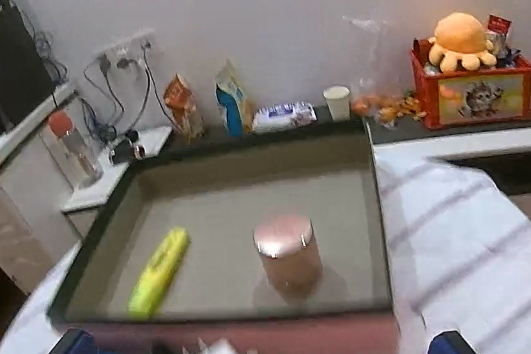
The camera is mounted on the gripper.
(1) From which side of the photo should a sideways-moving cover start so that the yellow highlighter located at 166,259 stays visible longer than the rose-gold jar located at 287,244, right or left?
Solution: Right
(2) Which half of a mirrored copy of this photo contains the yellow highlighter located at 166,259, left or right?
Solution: Right
